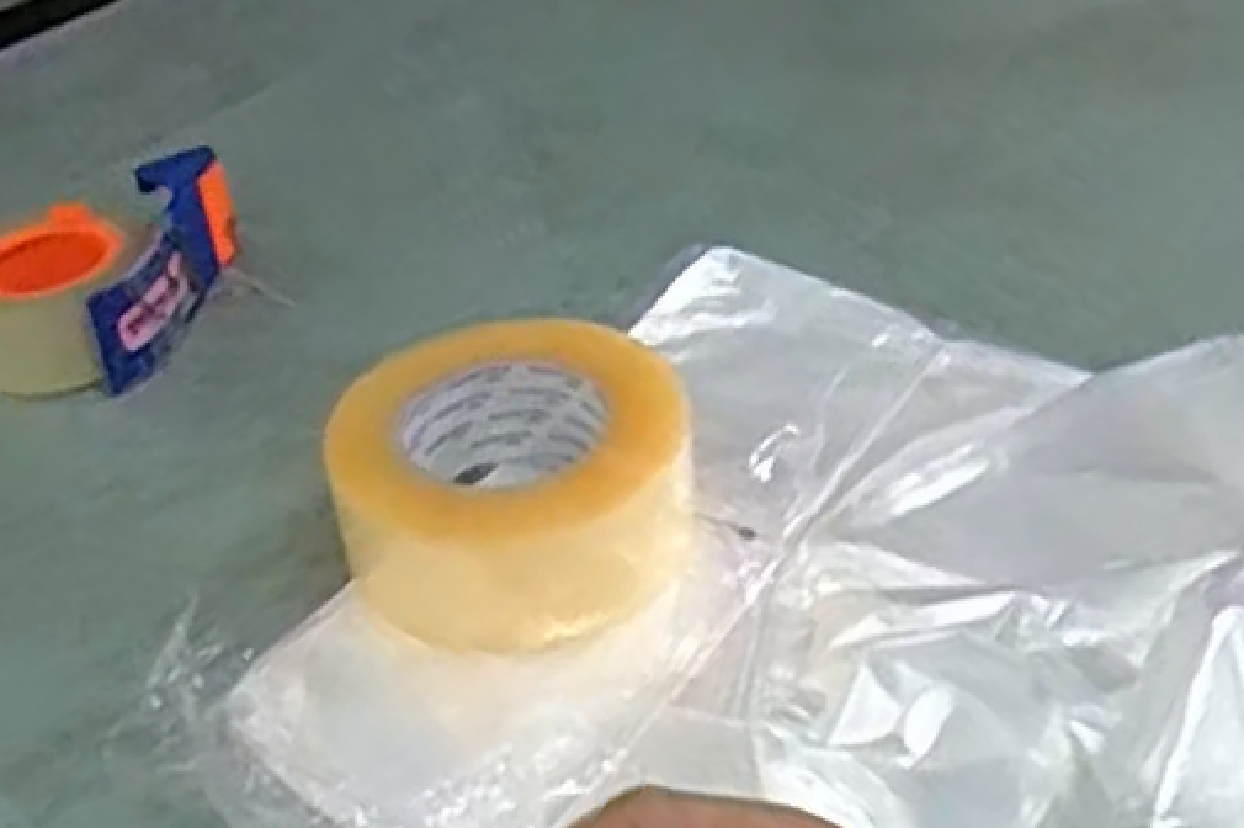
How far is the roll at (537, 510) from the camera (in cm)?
54.8
